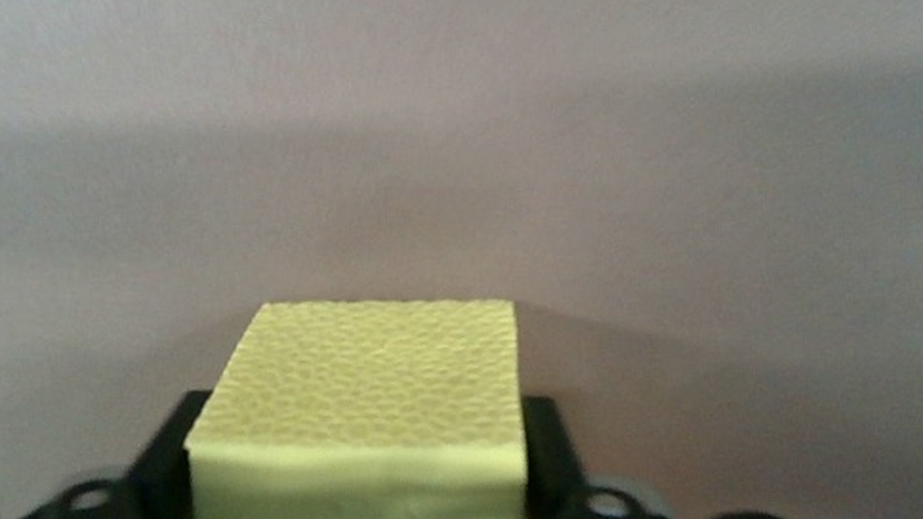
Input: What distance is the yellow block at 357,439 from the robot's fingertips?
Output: 0.041 metres
